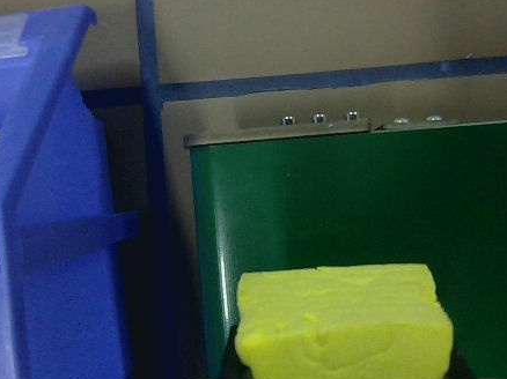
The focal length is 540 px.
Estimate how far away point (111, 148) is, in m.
0.293
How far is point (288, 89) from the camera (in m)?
0.293
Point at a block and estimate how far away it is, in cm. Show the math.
Location: (344, 347)
Opposite edges: (237, 352), (449, 352)
Size in pixels = 449 - 237 = 212 px
Actual size ≈ 5.1 cm
Depth = focal length · actual size / size in pixels = 540 · 5.1 / 212 = 13.0 cm
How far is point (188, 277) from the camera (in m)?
0.291
